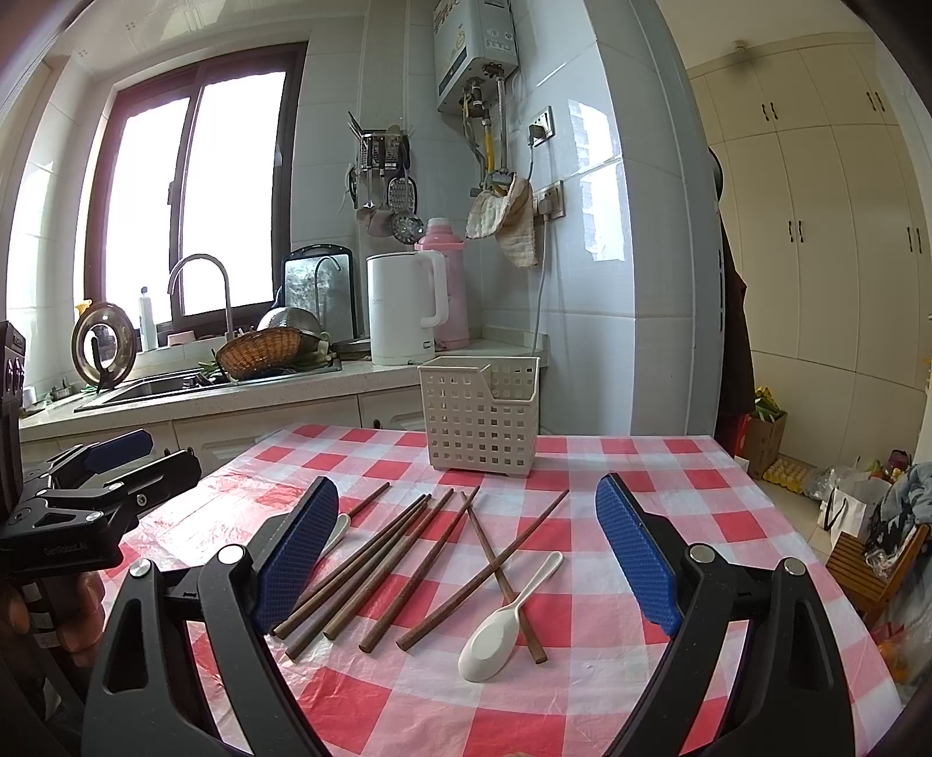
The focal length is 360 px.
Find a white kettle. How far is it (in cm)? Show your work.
Position in the image: (409, 303)
Opposite edges: (406, 251), (410, 362)
Size in pixels = √((410 - 406)² + (362 - 251)²) = 111 px
Real size ≈ 24.4 cm
Depth = focal length · real size / size in pixels = 360 · 24.4 / 111 = 79.1 cm
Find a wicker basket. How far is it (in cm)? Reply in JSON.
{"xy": [250, 353], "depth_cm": 67.1}
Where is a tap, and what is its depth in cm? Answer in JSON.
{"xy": [198, 256], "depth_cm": 82.9}
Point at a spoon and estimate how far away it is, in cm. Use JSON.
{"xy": [490, 645], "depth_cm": 19.2}
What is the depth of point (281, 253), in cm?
115.3
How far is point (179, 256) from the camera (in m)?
1.022
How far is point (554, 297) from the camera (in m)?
0.802
